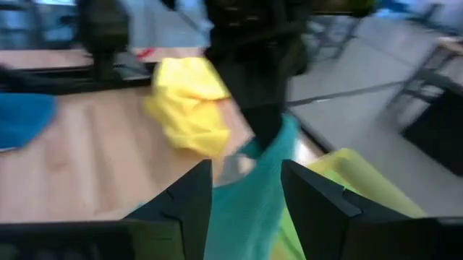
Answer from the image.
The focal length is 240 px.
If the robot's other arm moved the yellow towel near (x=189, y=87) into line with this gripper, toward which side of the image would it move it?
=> right
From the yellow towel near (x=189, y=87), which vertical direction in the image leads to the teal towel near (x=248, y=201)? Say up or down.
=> down
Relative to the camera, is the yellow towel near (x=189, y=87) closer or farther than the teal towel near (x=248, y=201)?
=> farther
